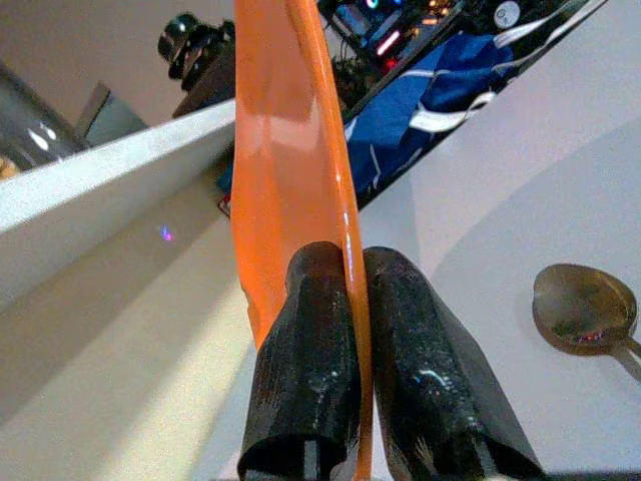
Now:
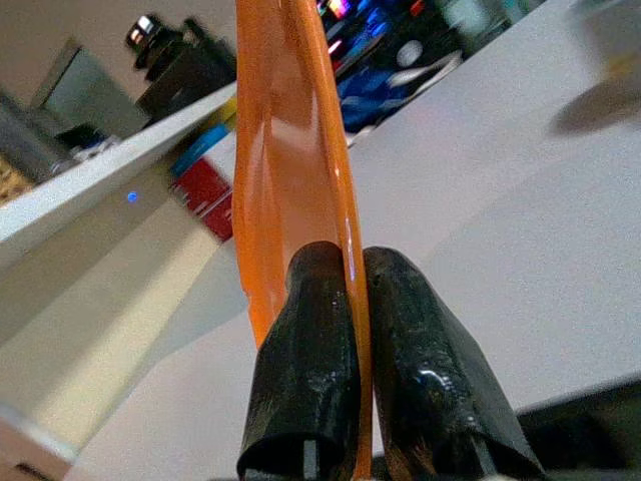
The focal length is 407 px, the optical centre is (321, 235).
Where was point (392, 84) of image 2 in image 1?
[500, 44]
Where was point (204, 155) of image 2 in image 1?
hidden
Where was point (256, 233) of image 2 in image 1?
moved
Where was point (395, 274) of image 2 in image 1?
on the gripper
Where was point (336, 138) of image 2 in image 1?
moved
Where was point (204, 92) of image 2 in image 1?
hidden
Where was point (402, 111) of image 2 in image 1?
[534, 64]
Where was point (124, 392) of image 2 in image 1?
out of view
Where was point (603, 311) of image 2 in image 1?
out of view
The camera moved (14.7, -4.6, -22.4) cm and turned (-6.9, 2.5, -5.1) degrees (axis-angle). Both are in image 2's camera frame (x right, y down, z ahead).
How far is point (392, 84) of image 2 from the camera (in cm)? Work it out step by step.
Match in image 1: (500, 44)
Lens distortion: small
With the camera's turn undone = (500, 44) rotated by (6.9, -2.5, 5.1) degrees = (509, 2)
Parallax in x = 509 - 392 = 117 px
Pixels from centre = 509 - 321 = 188 px
Depth = (focal length · move right - pixels from centre · move ahead) / parallax = (407 · 14.7 - 188 · (-22.4)) / 117 = (5982.9 - (-4211.2)) / 117 = 10194.1 / 117 = 87.1 cm
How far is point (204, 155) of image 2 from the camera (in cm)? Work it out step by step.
Match in image 1: hidden, so can't triangulate
Depth ≈ 91.5 cm
